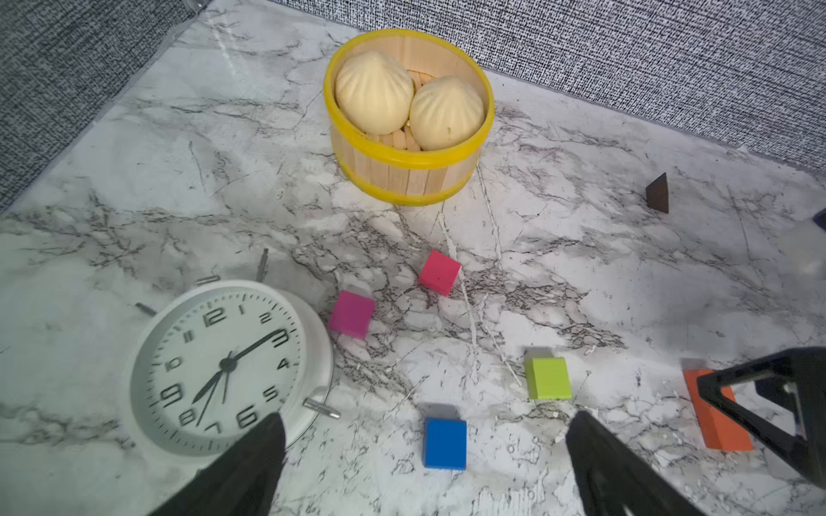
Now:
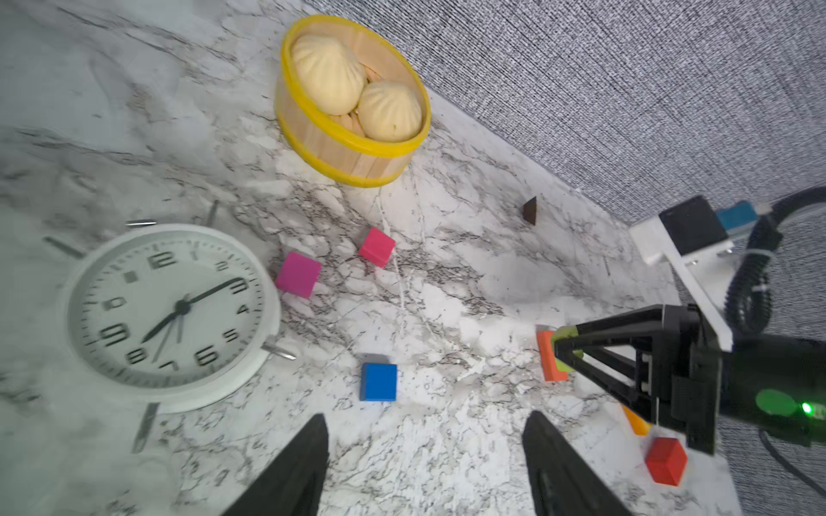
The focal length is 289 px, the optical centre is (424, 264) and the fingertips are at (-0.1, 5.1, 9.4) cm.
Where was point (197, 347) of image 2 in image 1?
[239, 407]
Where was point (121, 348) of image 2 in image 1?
[175, 409]
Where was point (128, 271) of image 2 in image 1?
[187, 331]
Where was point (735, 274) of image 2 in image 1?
out of view
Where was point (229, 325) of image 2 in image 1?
[269, 382]
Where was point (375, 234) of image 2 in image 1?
[435, 258]
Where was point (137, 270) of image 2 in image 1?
[194, 329]
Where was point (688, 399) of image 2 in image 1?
out of view
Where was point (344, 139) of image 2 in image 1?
[389, 159]
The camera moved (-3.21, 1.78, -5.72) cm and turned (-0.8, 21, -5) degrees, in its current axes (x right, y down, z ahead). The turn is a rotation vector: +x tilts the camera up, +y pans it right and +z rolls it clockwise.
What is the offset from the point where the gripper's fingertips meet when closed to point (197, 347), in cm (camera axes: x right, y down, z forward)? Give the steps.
Match in image 1: (239, 407)
Lens distortion: small
With the camera's turn undone = (239, 407) rotated by (0.8, -21, 5) degrees = (15, 433)
Shift in x = 15 − 197 = -182 px
Pixels from centre = 15 − 424 = -409 px
Depth = (focal length × move right − pixels from centre × move ahead) ÷ shift = (289 × (-3.21) − (-409) × (-5.72)) ÷ (-182) = (-927.69 − 2339.48) ÷ (-182) = -3267.17 ÷ (-182) = 18.0 cm
Right of the camera ≈ -14.3 cm
Down from the camera ≈ 4.9 cm
From the fingertips = (right, down, depth) − fingertips = (-14.3, 4.9, 18.0) − (-0.1, 5.1, 9.4) = (-14.2, -0.2, 8.6) cm
Would closing now pinch that exact spot? no
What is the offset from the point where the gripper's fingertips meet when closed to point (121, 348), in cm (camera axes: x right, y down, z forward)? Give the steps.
Match in image 1: (175, 409)
Lens distortion: small
With the camera's turn undone = (175, 409) rotated by (0.8, -21, 5) degrees = (-133, 449)
Shift in x = -133 − 121 = -254 px
Pixels from centre = -133 − 424 = -557 px
Depth = (focal length × move right − pixels from centre × move ahead) ÷ shift = (289 × (-3.21) − (-557) × (-5.72)) ÷ (-254) = (-927.69 − 3186.04) ÷ (-254) = -4113.73 ÷ (-254) = 16.2 cm
Right of the camera ≈ -17.1 cm
Down from the camera ≈ 4.4 cm
From the fingertips = (right, down, depth) − fingertips = (-17.1, 4.4, 16.2) − (-0.1, 5.1, 9.4) = (-17.0, -0.7, 6.8) cm
Would closing now pinch that exact spot? no
